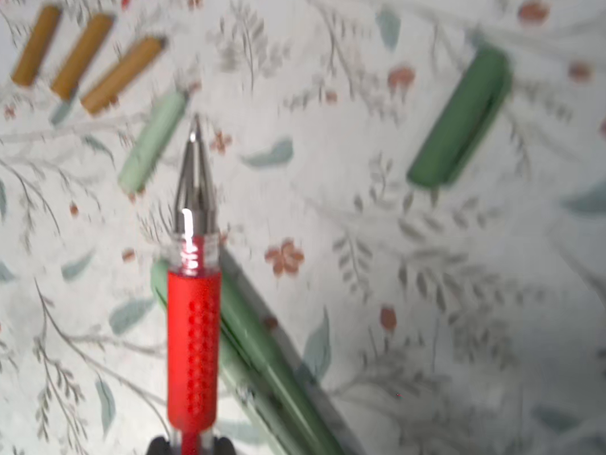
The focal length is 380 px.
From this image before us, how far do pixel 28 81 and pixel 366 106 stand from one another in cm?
22.1

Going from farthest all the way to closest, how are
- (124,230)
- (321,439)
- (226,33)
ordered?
(226,33) → (124,230) → (321,439)

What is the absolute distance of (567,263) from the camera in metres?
0.169

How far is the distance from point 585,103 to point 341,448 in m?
0.154

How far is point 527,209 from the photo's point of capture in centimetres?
17.5

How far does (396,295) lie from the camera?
0.171 metres

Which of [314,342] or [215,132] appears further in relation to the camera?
[215,132]

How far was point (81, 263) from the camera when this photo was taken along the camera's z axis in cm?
19.3

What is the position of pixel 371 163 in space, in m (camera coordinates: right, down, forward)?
(0.028, -0.026, 0.187)

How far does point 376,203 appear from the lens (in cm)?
18.3

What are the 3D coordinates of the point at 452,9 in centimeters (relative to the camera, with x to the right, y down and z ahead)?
(6.3, -9.1, 20.1)

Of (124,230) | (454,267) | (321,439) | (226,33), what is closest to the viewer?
(321,439)

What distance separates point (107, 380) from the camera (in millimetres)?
175

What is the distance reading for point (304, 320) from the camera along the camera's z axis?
17.2 cm

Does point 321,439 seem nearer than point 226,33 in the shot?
Yes

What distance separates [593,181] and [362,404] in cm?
11.4

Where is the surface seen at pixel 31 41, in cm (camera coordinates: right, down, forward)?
(-18.4, -12.1, 22.8)

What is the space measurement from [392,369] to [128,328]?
0.123 metres

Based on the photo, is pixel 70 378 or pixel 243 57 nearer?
pixel 70 378

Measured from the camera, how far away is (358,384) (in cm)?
16.4

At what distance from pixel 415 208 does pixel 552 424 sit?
0.272 feet

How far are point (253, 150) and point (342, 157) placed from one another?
4.3cm

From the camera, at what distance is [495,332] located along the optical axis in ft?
0.540
